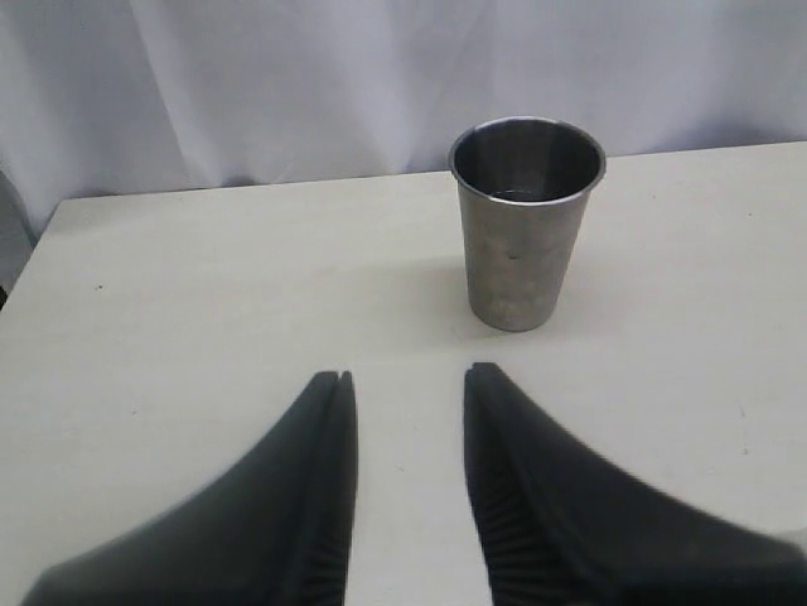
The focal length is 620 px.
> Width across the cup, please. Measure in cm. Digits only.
7.4
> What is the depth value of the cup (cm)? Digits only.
41.4
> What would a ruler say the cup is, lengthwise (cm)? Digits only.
13.8
